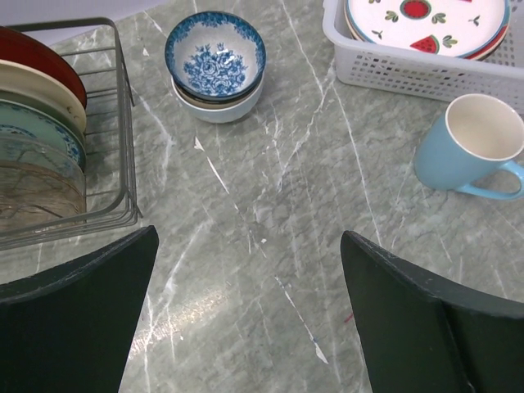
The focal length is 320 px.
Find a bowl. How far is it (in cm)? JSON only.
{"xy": [215, 51], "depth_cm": 42.3}
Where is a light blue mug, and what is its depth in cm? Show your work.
Location: (473, 141)
Edges: (466, 192), (482, 94)
Size in the image = sqrt((482 - 466)**2 + (192 - 94)**2) = 99 px
Real size ~ 11.2 cm
Depth = focal length * real size / size in the image = 320 * 11.2 / 99 = 36.2 cm
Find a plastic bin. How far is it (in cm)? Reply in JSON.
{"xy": [366, 65], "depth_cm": 41.2}
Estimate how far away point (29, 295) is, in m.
0.07
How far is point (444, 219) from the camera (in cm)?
39.9
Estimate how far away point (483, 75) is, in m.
0.37
